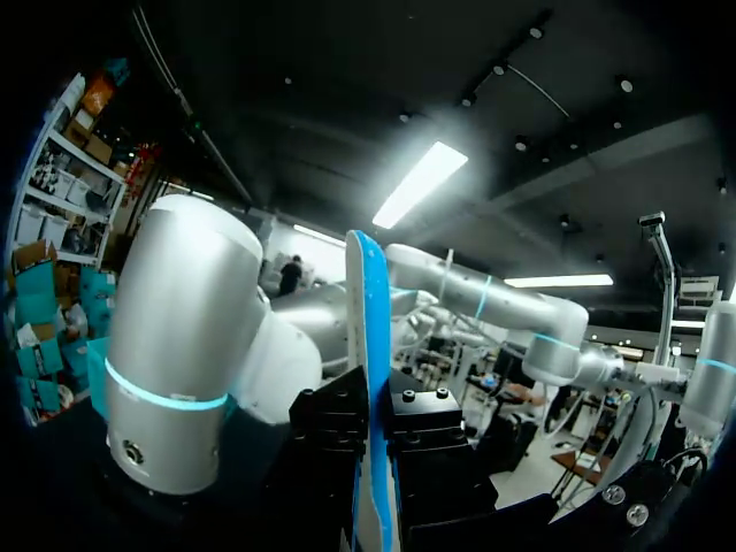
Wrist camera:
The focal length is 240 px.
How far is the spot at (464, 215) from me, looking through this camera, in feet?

9.8

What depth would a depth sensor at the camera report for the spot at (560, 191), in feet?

6.4

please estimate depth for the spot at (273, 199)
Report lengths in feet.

14.3

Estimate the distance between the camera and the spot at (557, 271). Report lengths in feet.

10.9

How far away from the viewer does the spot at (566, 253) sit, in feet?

9.4

